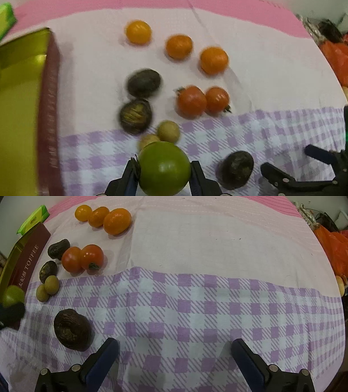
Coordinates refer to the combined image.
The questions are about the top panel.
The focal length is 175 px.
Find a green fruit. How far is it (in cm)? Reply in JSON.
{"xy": [164, 170], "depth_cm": 10.6}
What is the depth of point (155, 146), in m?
0.119
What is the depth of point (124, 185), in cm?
9.1
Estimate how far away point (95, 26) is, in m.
0.246
